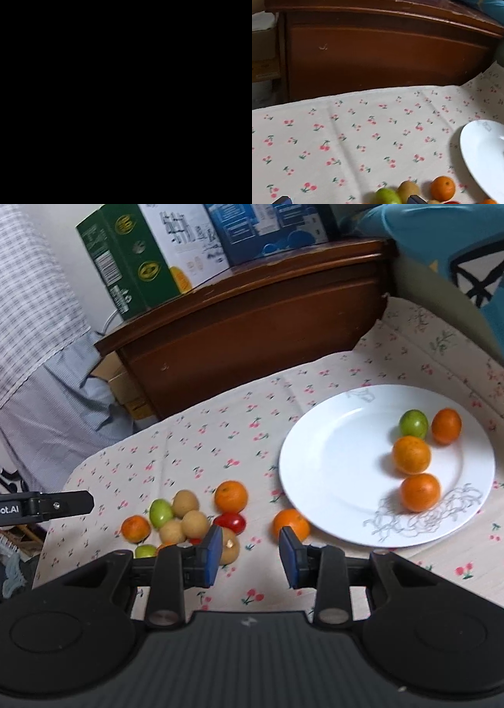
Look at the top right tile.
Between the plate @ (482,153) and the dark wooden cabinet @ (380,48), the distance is 25.3 cm.
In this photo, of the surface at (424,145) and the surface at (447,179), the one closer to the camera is the surface at (447,179).
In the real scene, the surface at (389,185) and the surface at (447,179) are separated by 7.3 cm, point to point.
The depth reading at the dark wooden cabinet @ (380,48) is 41.7 cm.
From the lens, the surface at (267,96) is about 54.2 cm away.
